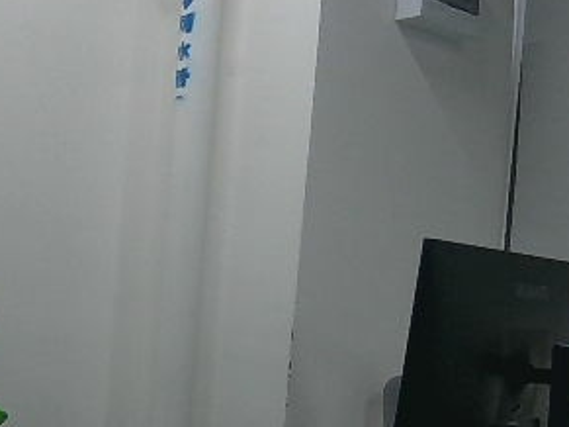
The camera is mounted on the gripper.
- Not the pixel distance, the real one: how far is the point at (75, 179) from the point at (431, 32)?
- Roughly 116cm in a straight line.
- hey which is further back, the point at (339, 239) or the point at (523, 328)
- It would be the point at (339, 239).
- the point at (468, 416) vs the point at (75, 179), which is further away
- The farther one is the point at (75, 179).
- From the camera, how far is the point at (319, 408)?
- Somewhere near 252cm.
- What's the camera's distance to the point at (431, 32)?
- Roughly 283cm.
